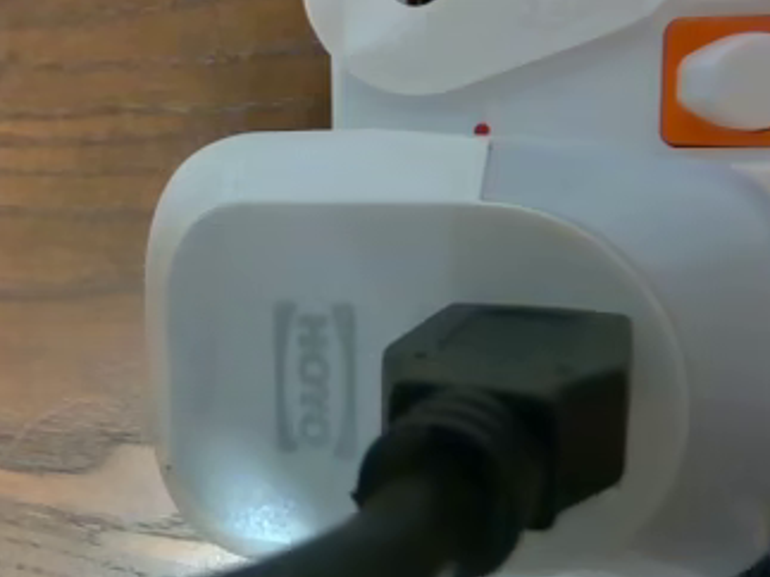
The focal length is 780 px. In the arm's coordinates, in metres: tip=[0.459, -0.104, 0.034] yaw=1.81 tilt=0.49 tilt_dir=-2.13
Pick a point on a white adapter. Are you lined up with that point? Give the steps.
White adapter: at (330, 232)
Where the gripper would land: (281, 535)
Gap right in the image ≈ 0.009 m
Gap up in the image ≈ 0.038 m
Image right, in the arm's axes = (cos(yaw), sin(yaw)) = (cos(1.81), sin(1.81)) = (-0.237, 0.972)
Image up, in the arm's axes = (-sin(yaw), cos(yaw)) = (-0.972, -0.237)
Move = gap right * image right + gap up * image up = 0.009 * (-0.237, 0.972) + 0.038 * (-0.972, -0.237) = (-0.039, 0.000) m
Target = tip + move = (0.459, -0.104) + (-0.039, 0.000) = (0.420, -0.104) m
Length of the move = sqrt((-0.039)^2 + 0.000^2) = 0.039 m
Lined up (within 0.02 m)? 0.039 >= 0.02, so no
